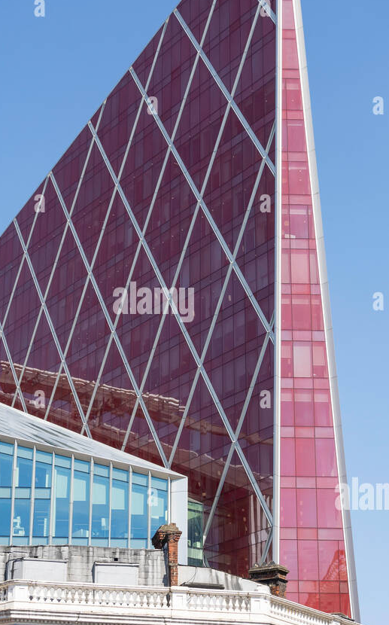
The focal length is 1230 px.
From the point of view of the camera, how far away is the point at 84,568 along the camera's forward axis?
54.7 meters

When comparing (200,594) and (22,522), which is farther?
(22,522)

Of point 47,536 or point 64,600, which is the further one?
point 47,536

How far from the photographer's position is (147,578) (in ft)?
174

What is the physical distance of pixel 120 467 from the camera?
260ft

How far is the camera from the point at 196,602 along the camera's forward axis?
46.3 metres

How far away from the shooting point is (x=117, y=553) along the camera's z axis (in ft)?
179

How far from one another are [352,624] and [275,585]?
18.2ft

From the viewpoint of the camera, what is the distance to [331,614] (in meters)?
49.1

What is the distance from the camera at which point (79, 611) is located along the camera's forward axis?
45168mm

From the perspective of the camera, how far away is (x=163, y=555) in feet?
177

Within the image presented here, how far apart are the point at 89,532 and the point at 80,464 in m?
4.34

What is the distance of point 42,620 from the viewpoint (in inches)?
1771

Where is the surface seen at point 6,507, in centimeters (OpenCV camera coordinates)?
(-1144, 1188, 7431)

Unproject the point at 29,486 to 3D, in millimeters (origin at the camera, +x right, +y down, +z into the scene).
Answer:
(-10177, 10721, 75563)

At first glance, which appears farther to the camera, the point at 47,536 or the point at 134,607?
the point at 47,536

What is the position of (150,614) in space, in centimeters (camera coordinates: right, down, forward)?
(-165, 1122, 4547)

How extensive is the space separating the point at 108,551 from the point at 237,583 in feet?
20.6

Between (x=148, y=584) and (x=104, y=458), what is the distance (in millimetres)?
25745

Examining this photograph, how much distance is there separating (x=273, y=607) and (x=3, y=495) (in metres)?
31.2

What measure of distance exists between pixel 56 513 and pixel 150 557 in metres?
22.4
